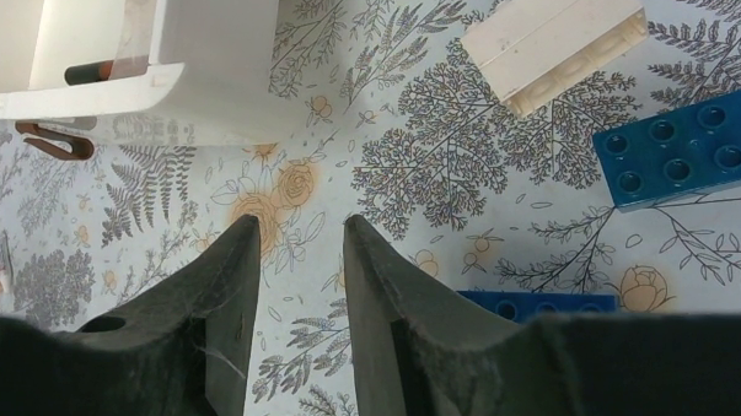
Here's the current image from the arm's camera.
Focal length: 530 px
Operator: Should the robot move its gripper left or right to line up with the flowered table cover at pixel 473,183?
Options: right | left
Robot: right
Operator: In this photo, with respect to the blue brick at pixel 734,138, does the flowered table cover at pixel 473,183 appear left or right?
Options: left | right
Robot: left
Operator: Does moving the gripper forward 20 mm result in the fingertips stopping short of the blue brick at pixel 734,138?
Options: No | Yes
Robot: Yes
